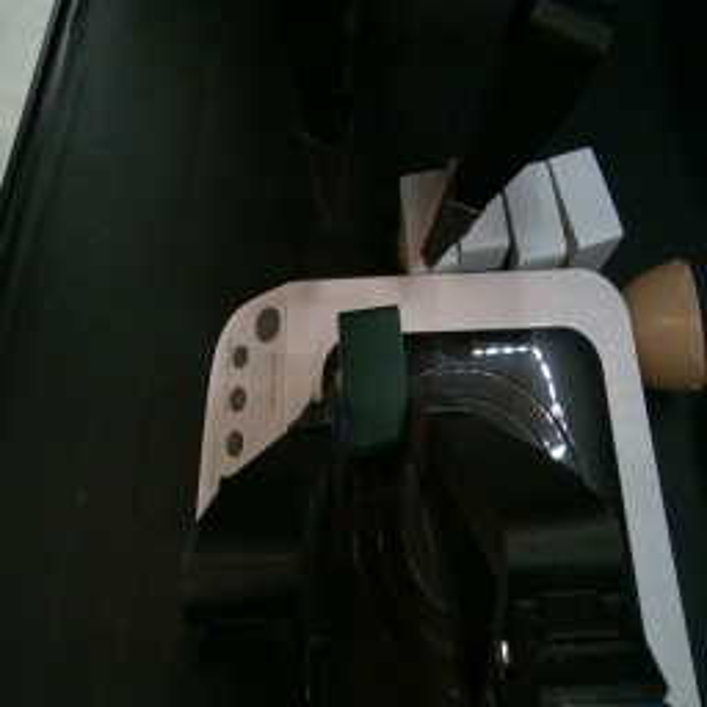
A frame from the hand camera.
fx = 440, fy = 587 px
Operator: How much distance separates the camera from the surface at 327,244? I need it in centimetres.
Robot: 19.8
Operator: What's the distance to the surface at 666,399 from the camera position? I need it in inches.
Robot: 6.9
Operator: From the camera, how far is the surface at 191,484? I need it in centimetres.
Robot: 17.6
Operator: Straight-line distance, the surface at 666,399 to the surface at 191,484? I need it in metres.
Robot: 0.195
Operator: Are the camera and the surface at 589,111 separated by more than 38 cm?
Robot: No
